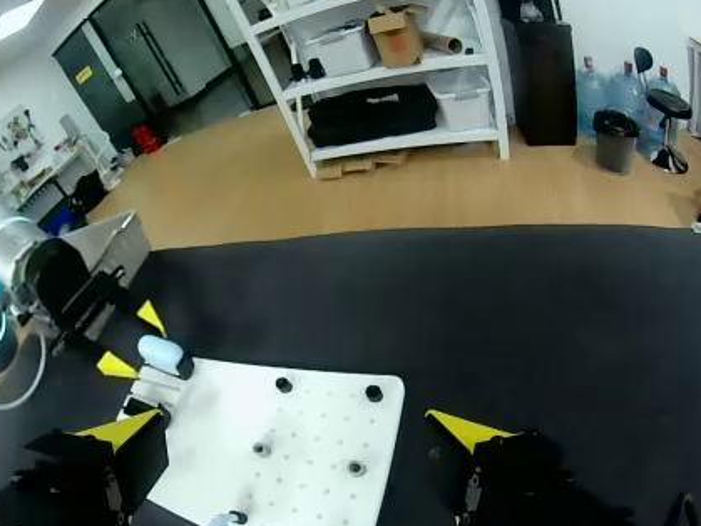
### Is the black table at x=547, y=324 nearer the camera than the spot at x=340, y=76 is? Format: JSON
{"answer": true}

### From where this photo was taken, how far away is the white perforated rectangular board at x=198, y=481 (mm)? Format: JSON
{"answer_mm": 242}

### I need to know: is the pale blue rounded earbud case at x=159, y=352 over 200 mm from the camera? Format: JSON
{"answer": true}

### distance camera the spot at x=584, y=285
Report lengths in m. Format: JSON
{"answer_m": 0.282}

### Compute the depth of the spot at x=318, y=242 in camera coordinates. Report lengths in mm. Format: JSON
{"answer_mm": 433}

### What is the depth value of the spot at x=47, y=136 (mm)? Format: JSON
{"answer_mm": 3116}

